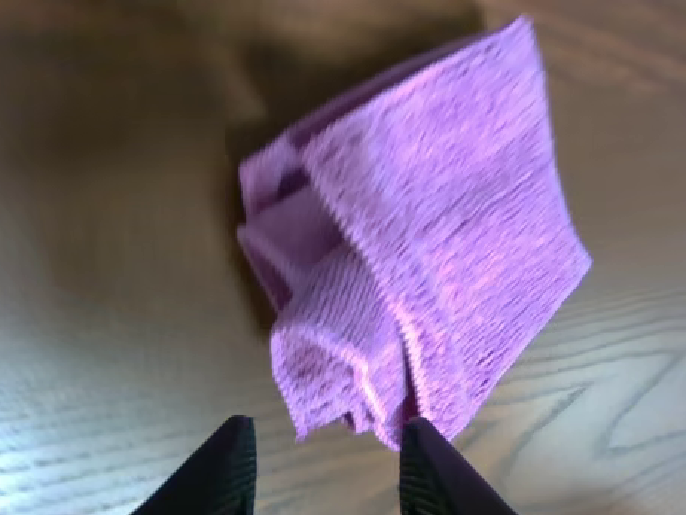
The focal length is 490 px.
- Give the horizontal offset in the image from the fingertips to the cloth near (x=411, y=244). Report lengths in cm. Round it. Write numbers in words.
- right three centimetres
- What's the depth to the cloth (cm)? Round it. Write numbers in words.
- fifteen centimetres
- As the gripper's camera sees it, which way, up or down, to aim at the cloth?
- up
